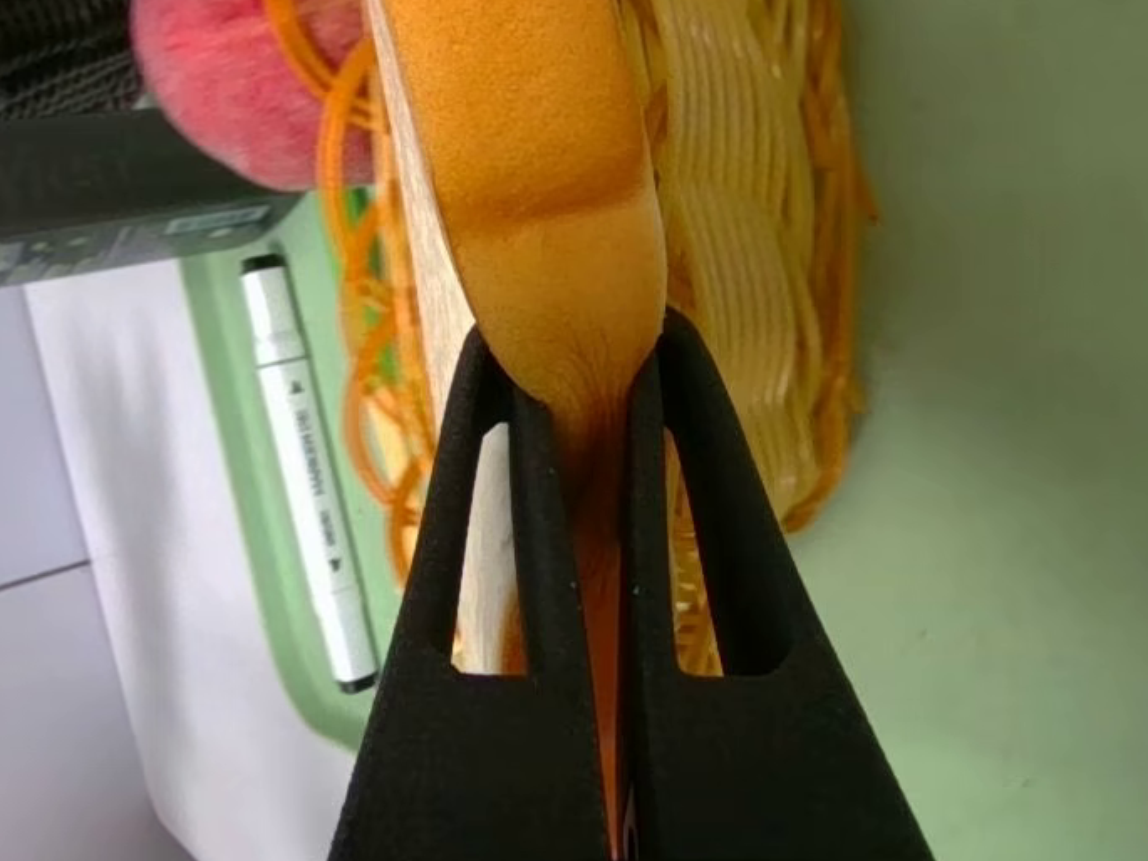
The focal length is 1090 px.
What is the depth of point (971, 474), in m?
0.167
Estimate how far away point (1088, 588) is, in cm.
15.4
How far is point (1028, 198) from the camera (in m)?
0.150
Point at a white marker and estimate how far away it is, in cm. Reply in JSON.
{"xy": [284, 354], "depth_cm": 36.5}
